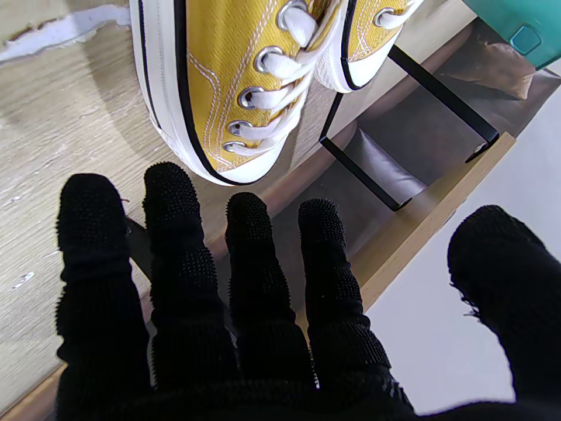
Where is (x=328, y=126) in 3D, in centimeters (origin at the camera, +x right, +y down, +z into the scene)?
(6.6, -11.8, 45.5)

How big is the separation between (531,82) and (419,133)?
0.825 feet

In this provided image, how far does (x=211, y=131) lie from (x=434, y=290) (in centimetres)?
41.8

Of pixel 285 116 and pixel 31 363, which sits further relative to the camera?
pixel 31 363

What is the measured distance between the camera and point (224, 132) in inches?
5.70

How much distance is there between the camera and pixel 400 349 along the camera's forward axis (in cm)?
42.4

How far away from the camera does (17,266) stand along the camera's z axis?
17.5 cm

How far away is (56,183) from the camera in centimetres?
15.2

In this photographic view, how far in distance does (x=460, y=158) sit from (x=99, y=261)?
1.898 ft

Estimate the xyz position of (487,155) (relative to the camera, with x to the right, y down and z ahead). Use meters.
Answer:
(0.171, -0.046, 0.280)

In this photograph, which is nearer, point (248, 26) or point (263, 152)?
point (248, 26)

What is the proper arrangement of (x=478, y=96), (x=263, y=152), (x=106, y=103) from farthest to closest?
(x=478, y=96) > (x=263, y=152) > (x=106, y=103)

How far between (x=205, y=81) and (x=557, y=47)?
1.330ft

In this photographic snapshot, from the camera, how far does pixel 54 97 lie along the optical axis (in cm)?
11.8

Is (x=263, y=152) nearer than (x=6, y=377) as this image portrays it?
Yes

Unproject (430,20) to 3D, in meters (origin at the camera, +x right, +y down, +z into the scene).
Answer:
(0.195, -0.250, 0.432)

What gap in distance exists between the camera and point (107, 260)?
0.074m

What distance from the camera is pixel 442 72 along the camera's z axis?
0.603 meters

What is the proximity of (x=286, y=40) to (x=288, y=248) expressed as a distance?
0.377 m

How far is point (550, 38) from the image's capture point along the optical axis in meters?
0.344

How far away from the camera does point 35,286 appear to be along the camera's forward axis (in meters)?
0.204

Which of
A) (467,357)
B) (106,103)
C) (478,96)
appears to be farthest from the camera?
(478,96)

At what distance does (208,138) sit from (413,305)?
1.308 ft
